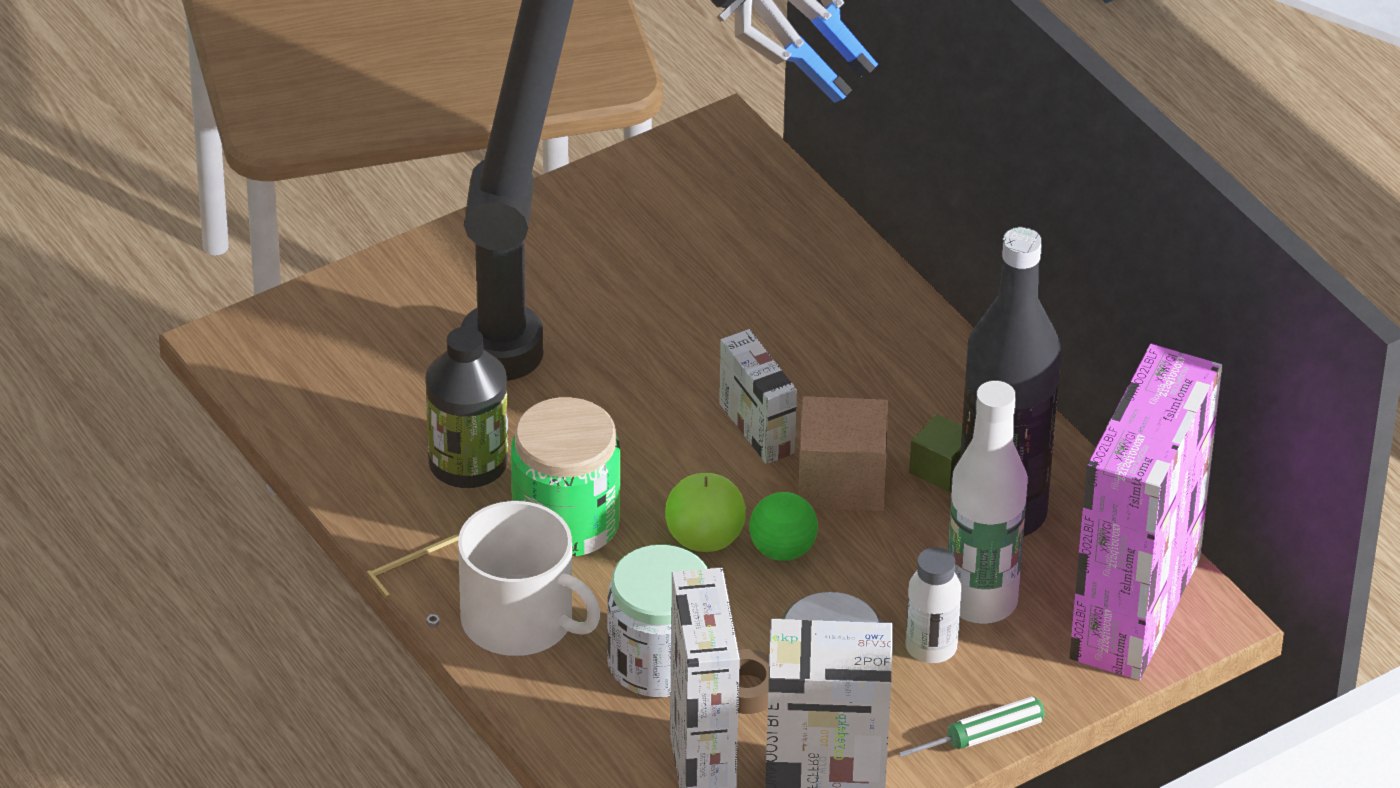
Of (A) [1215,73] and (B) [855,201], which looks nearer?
(B) [855,201]

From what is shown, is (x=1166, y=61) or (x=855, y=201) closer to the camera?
(x=855, y=201)

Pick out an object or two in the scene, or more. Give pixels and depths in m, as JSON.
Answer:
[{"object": "box", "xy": [828, 704], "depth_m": 3.915}, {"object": "jar", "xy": [570, 468], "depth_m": 4.145}]

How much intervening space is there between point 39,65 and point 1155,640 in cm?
206.1

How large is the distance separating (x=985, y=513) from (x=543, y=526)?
363 millimetres

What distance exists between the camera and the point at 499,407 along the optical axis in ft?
13.883

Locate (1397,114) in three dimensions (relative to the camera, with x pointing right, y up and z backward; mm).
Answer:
(785, 315, -5740)

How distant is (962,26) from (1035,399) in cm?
40.0

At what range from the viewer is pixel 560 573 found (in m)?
4.098

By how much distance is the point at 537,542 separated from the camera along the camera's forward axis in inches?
164.06

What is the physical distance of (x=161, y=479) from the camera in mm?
5295

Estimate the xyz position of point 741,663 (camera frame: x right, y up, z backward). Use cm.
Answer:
(3.3, -21.7, -411.4)

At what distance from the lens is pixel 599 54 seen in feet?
16.680

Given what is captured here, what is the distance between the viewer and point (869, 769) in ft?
13.006

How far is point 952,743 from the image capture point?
406.4cm

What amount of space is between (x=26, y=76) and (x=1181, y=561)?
2.041 m

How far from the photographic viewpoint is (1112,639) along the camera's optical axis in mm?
4105

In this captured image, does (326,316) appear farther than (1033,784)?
No
